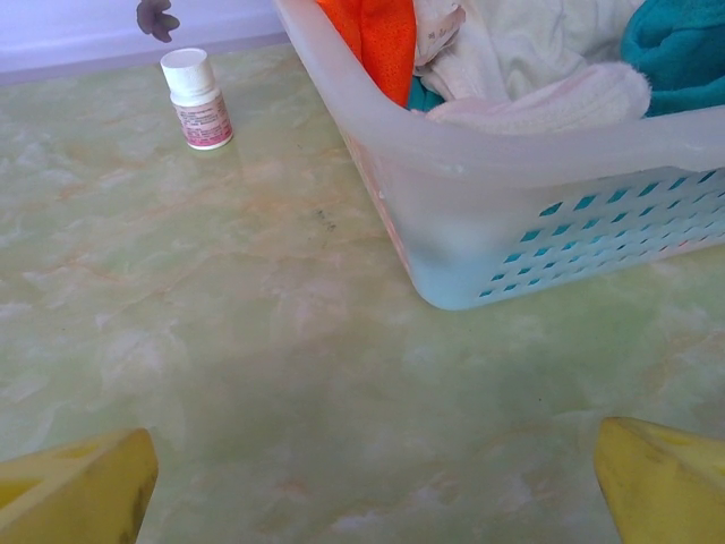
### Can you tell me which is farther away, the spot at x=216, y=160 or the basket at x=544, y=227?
the spot at x=216, y=160

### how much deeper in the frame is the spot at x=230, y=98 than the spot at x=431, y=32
approx. 157 mm

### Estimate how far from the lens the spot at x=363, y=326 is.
approx. 185 mm

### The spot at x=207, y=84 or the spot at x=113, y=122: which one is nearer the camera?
the spot at x=207, y=84

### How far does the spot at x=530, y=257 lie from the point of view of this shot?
approx. 148 mm

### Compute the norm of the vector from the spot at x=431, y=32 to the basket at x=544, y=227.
approx. 82 mm

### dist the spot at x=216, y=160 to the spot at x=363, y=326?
approx. 149 mm

